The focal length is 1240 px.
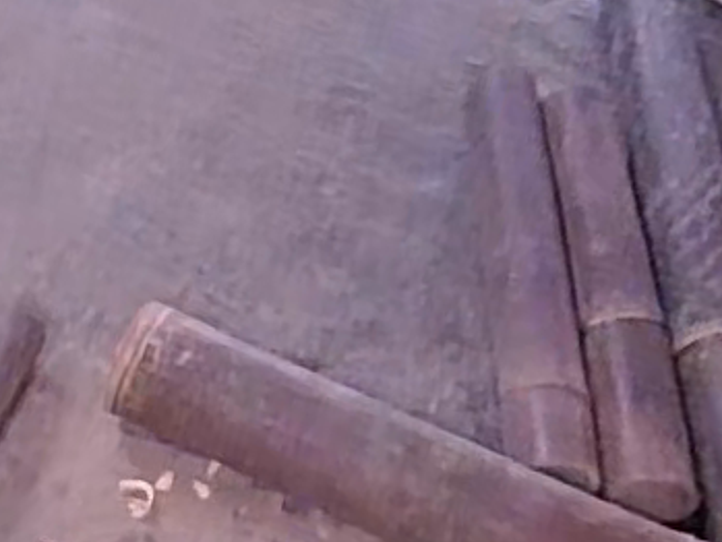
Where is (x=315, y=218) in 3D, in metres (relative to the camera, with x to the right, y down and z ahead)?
(-0.034, -0.039, 0.908)

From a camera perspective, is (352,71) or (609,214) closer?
(609,214)

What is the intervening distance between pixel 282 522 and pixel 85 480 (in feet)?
0.40

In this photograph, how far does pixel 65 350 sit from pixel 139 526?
0.463 ft

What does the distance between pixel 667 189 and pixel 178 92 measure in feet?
1.24

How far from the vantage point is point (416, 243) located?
0.91m

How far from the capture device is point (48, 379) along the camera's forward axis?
780 millimetres

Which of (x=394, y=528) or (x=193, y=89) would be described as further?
(x=193, y=89)

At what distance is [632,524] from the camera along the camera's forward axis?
69.0 centimetres

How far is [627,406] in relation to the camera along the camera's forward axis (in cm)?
76.5

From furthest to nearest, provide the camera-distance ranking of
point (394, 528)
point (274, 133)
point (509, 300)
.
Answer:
point (274, 133) > point (509, 300) > point (394, 528)

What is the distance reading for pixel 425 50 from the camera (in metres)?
1.07

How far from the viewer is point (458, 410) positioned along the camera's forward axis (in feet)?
2.68

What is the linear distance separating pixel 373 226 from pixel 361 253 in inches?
1.15

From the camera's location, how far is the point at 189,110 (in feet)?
3.18

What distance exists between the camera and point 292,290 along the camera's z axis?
0.86 metres

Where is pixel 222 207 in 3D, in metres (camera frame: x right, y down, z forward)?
(-0.101, -0.046, 0.900)

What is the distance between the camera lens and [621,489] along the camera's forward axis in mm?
734

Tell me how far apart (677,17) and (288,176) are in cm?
36.7

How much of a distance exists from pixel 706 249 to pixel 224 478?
1.194 ft

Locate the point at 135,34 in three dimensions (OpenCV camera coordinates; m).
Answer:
(-0.188, -0.198, 1.021)

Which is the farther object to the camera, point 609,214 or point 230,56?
point 230,56

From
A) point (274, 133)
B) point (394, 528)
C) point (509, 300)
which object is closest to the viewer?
point (394, 528)
